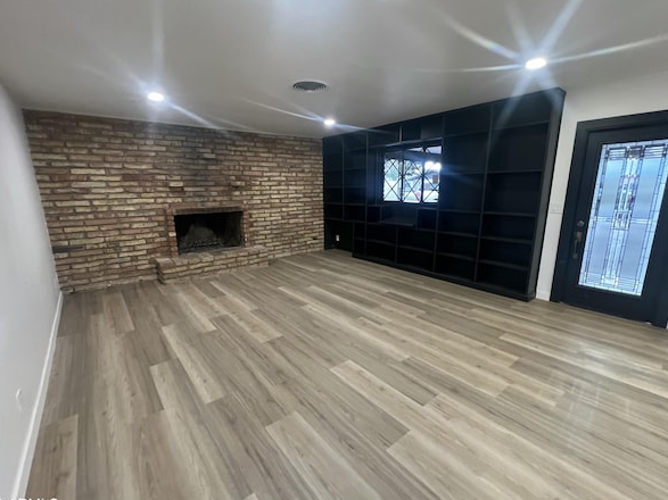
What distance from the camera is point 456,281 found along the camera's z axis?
416cm

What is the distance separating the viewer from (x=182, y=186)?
14.8 ft

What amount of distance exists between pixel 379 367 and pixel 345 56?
7.75 feet

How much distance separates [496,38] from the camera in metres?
2.04

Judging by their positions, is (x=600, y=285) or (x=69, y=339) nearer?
(x=69, y=339)

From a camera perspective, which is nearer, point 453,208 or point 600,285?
point 600,285

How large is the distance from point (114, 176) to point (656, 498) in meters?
5.50

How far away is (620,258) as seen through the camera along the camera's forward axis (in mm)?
3035

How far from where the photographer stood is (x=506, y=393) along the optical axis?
77.1 inches

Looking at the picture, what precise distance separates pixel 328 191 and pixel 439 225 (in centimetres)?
260

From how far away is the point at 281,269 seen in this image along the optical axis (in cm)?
490

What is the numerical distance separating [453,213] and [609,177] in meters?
1.65

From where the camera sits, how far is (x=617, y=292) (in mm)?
3060

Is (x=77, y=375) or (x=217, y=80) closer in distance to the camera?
(x=77, y=375)

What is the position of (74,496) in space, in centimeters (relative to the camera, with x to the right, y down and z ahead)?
(-115, 110, 129)

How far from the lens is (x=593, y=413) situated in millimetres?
1796

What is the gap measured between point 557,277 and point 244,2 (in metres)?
3.86

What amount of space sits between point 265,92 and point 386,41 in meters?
1.49

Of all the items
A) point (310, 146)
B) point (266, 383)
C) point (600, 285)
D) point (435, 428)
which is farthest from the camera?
point (310, 146)

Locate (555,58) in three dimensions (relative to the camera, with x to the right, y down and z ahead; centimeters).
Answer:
(172, -148, 237)

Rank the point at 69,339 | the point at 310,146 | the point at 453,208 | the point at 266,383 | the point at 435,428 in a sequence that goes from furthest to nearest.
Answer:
the point at 310,146, the point at 453,208, the point at 69,339, the point at 266,383, the point at 435,428

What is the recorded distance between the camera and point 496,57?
2.35 meters

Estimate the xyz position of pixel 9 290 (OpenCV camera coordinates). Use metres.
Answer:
(-1.88, 0.24, 1.72)
